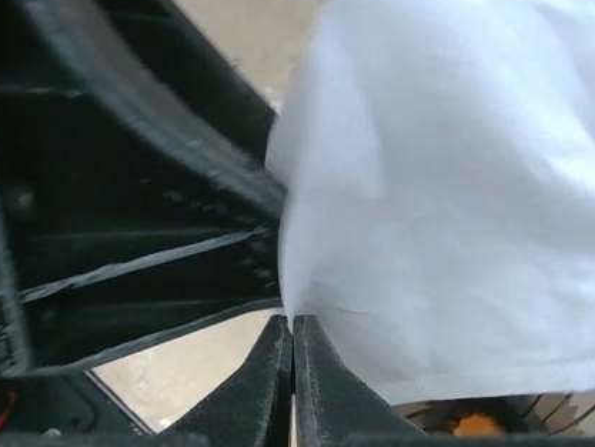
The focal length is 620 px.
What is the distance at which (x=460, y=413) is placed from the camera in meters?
0.313

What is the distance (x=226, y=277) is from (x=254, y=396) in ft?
0.166

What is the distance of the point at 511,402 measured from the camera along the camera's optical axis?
11.94 inches

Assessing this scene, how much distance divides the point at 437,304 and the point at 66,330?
84 mm

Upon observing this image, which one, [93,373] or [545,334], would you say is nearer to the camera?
[545,334]

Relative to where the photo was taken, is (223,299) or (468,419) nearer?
(223,299)

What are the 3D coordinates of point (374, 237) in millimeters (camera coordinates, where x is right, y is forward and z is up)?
(18, 142, -3)

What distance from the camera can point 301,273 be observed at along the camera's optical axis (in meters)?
0.141

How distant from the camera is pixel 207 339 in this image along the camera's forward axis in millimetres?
468

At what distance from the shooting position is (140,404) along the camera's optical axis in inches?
17.96

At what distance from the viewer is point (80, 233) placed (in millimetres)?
123

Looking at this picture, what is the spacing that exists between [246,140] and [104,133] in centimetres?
6.9

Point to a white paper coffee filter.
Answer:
(497, 196)

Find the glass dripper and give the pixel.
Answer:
(540, 413)

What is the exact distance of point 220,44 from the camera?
55.2 centimetres

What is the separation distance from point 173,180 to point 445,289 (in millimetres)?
69

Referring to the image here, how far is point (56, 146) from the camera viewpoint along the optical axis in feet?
0.357

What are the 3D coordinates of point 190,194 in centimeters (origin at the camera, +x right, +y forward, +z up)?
(-2.1, 12.4, 0.5)

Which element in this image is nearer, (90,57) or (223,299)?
(90,57)
